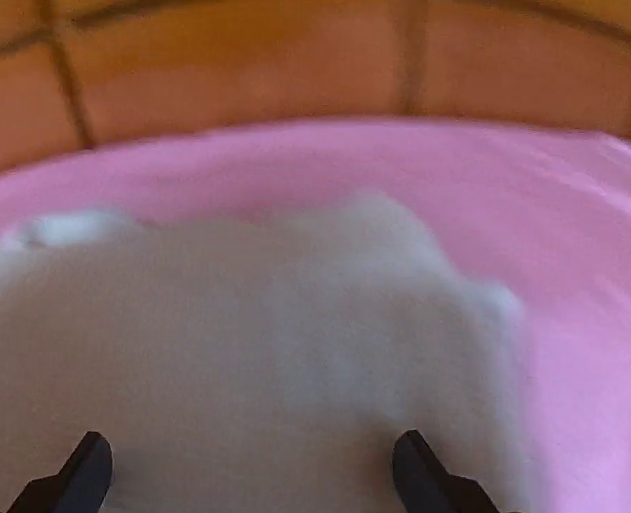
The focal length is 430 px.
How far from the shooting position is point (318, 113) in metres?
0.44

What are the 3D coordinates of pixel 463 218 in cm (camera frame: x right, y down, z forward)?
(11.0, -3.0, 30.3)

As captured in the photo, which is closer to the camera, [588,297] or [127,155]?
[588,297]

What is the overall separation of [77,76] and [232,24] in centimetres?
17.0

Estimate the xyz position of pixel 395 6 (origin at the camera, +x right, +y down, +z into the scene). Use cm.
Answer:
(9.0, -25.4, 37.5)

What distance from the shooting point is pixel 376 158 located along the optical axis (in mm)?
378

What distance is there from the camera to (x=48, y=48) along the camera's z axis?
0.34 meters

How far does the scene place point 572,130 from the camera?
1.558 ft

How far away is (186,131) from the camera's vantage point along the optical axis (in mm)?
438

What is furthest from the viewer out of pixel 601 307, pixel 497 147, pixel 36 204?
pixel 497 147

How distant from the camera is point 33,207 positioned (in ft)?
1.12

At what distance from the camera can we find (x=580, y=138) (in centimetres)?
47.7

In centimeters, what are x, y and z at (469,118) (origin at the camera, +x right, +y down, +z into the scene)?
(18.3, -16.5, 46.1)

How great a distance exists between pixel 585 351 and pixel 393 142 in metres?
0.27

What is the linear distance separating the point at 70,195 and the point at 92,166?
57 millimetres

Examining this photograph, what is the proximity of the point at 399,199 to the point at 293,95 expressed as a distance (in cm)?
18.3

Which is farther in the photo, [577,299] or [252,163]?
[252,163]

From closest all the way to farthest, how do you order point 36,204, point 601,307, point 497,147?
point 601,307
point 36,204
point 497,147

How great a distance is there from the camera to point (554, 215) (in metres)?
0.31

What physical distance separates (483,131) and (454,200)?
178 mm

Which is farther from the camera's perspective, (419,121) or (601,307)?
(419,121)

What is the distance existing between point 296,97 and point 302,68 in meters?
0.03

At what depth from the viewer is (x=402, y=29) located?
392 millimetres
